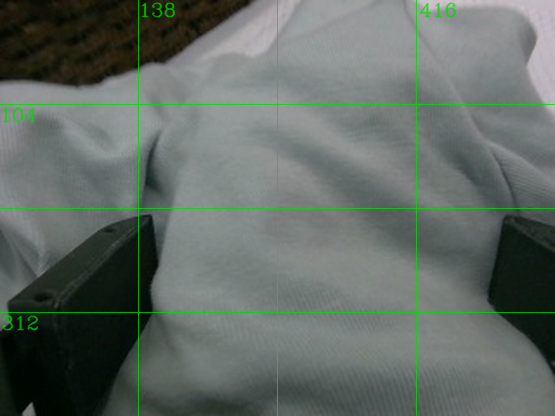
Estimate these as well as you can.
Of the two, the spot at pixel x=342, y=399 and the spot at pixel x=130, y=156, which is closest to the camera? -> the spot at pixel x=342, y=399
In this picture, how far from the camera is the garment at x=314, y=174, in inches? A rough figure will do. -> 3 inches
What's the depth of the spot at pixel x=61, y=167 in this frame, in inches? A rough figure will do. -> 4 inches
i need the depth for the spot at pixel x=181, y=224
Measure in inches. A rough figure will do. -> 3 inches
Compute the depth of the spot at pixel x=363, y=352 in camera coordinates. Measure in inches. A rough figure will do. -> 3 inches
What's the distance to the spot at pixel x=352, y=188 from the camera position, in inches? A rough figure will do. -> 3 inches
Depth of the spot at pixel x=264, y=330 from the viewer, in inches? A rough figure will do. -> 3 inches
